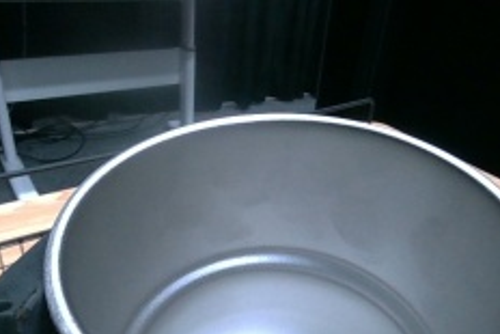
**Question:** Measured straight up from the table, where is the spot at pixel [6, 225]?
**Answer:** Relative to the table, the height of the spot at pixel [6, 225] is 0 mm.

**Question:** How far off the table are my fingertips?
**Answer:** The tool tip's height over the table is 181 mm.

